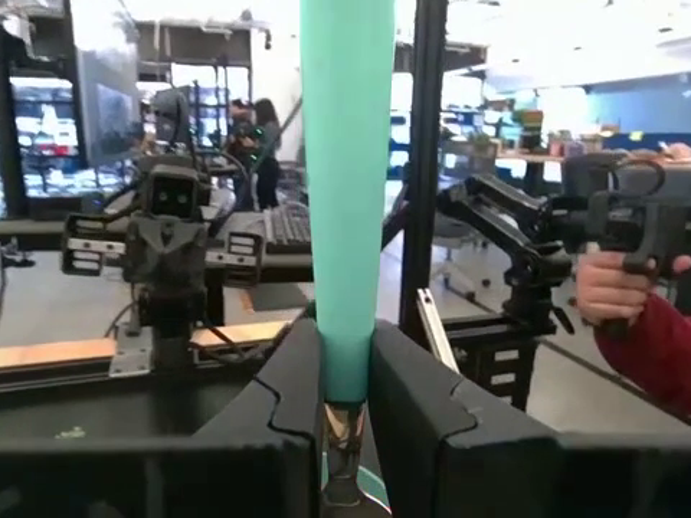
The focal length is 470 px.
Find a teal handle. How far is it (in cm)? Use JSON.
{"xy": [346, 26], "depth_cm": 6.3}
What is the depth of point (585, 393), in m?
2.28
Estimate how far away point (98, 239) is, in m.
0.45
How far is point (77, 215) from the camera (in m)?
0.45
